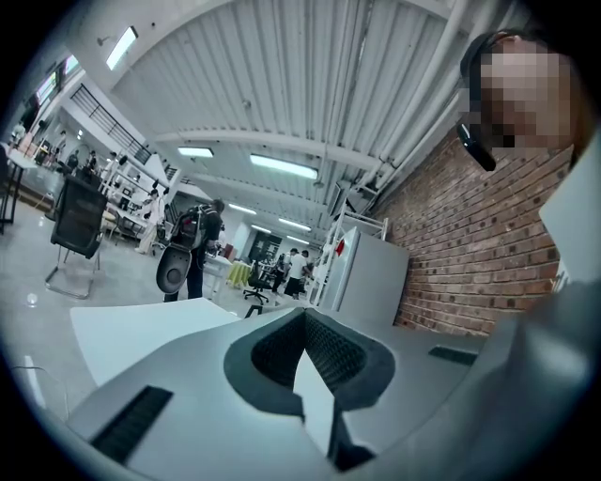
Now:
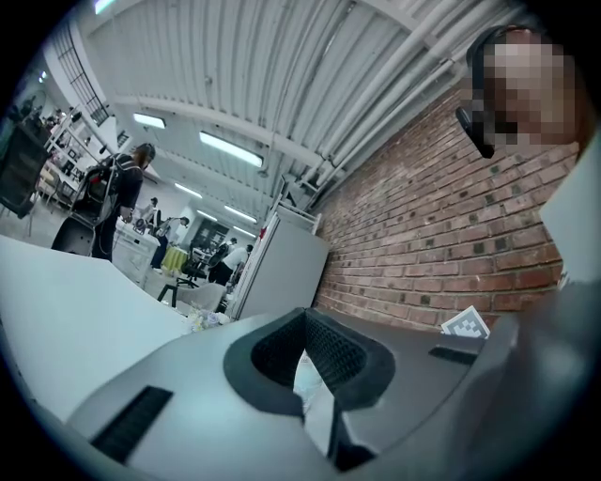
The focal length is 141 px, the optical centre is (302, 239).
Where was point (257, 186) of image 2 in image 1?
[309, 196]
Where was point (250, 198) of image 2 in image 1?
[302, 208]
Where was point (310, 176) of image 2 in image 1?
[368, 180]
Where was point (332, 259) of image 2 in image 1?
[413, 266]
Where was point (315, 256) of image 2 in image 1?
[396, 264]
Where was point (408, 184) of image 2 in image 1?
[484, 187]
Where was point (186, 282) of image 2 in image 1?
[253, 293]
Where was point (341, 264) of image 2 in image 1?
[424, 271]
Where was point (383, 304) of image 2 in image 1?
[474, 310]
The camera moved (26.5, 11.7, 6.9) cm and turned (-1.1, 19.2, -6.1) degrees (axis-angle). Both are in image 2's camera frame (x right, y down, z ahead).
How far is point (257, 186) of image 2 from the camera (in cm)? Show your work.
Same point in image 1: (309, 196)
Lens distortion: small
Without the rotation = (309, 196) rotated by (1.1, -19.2, 6.1) degrees = (266, 190)
Parallax in x = 266 - 257 = 9 px, too small to triangulate
Estimated depth ≈ 341.8 cm
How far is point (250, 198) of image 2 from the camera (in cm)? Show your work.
Same point in image 1: (302, 208)
Lens distortion: small
Without the rotation = (302, 208) rotated by (1.1, -19.2, 6.1) degrees = (257, 201)
Parallax in x = 257 - 250 = 7 px, too small to triangulate
Estimated depth ≈ 384.4 cm
